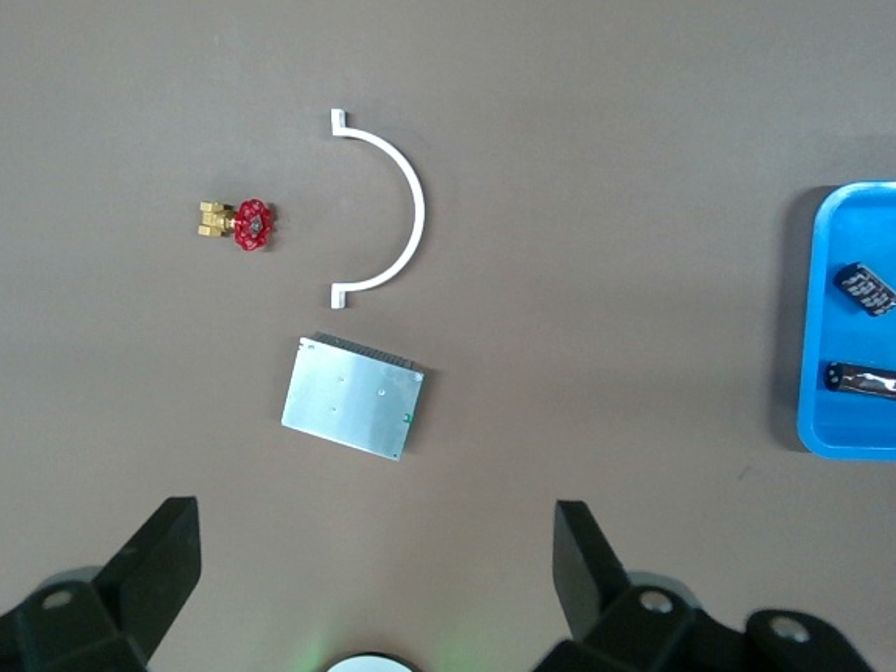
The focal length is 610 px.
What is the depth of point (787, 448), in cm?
61.0
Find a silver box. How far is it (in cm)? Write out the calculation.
Position in the image: (352, 392)
Endpoints: (292, 376), (414, 414)
Size in pixels = sqrt((414 - 292)^2 + (414 - 376)^2) = 128 px
Actual size ≈ 13.1 cm
Depth = focal length * actual size / size in pixels = 610 * 13.1 / 128 = 62.4 cm
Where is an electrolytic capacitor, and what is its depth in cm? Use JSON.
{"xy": [842, 377], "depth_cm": 56.7}
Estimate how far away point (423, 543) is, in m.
0.670
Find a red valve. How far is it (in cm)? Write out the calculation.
Position in the image: (255, 220)
Endpoints: (253, 199), (253, 249)
Size in pixels = 249 - 199 = 50 px
Actual size ≈ 5.0 cm
Depth = focal length * actual size / size in pixels = 610 * 5.0 / 50 = 61.0 cm
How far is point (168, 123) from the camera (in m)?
0.629
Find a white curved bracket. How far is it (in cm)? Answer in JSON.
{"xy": [338, 294], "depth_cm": 61.8}
